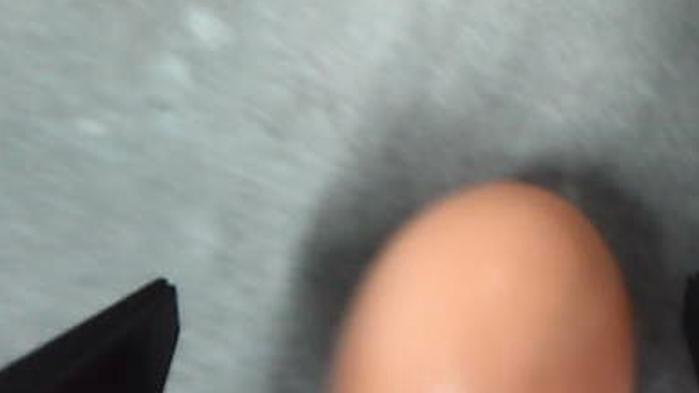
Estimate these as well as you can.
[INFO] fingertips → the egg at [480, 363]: 1.5 cm
